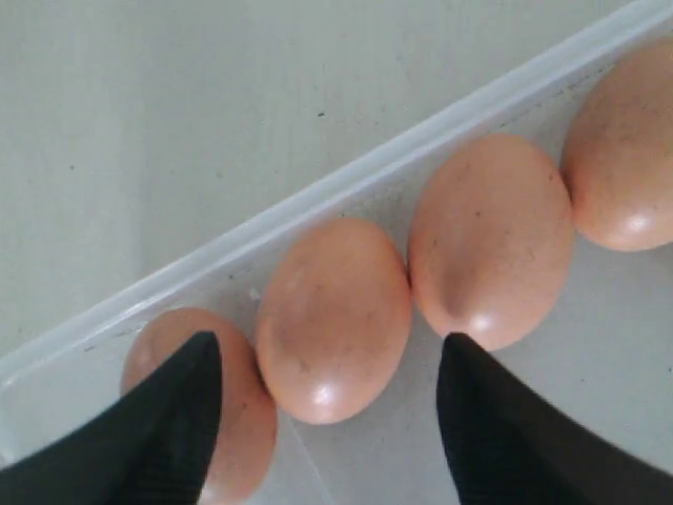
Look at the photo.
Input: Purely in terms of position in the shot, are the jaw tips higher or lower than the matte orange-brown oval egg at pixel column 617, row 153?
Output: Lower.
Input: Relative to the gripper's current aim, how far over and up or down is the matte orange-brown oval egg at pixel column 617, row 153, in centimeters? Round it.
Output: 7 cm to the right, 5 cm up.
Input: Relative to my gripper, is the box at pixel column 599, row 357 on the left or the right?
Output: Right.
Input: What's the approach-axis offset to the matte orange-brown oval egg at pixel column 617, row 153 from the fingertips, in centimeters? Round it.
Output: 2 cm.
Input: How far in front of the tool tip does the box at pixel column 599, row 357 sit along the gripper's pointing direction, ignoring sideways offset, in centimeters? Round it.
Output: 4 cm.
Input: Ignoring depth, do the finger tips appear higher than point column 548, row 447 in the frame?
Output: Yes.
